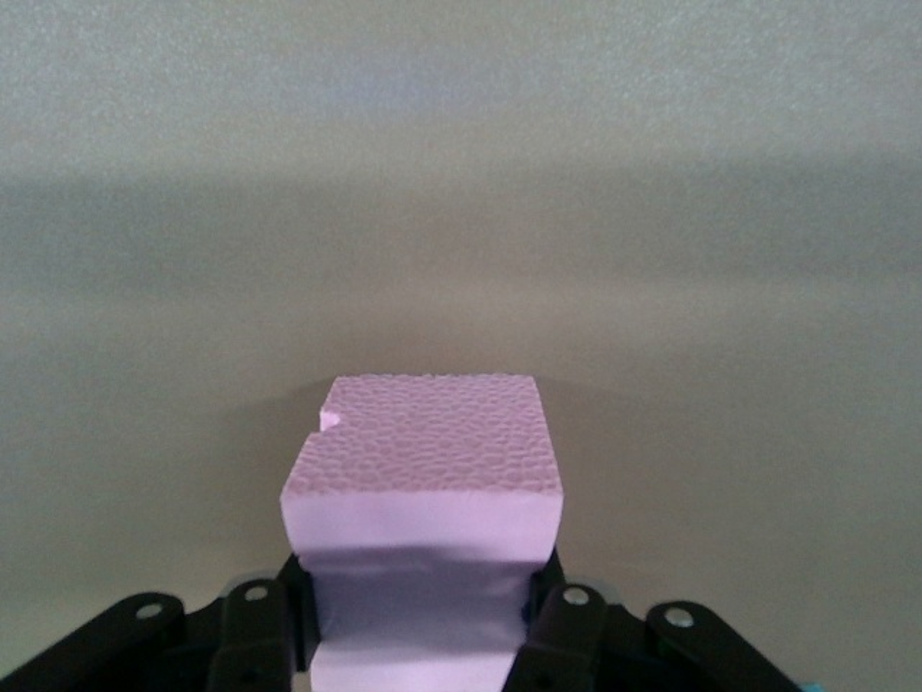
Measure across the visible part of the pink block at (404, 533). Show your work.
Actual size ≈ 5.8 cm
Opposite edges: (288, 533), (555, 533)
Size in the image = 555 - 288 = 267 px
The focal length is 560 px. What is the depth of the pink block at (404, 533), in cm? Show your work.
Depth = focal length · actual size / size in the image = 560 · 5.8 / 267 = 12.2 cm
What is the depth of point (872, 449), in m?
0.18
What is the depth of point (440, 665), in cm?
13.7
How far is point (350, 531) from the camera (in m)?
0.12
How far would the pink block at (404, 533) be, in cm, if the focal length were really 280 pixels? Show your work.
Depth = focal length · actual size / size in the image = 280 · 5.8 / 267 = 6.1 cm
